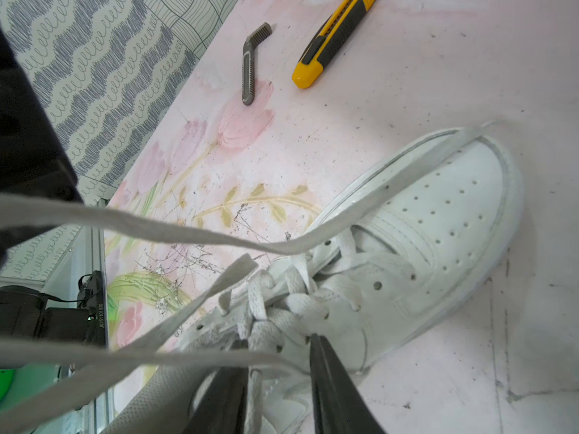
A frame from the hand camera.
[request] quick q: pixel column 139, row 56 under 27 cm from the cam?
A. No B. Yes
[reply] A.
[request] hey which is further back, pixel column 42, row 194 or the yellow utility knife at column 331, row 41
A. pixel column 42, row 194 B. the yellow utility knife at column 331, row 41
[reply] B.
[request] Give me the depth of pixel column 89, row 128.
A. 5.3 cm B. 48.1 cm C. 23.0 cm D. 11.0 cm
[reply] B.
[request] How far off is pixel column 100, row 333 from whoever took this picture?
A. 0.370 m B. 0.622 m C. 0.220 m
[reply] A.
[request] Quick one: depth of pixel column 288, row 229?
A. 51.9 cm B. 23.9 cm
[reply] B.
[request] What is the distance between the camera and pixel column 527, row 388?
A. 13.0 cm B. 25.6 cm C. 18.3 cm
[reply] A.
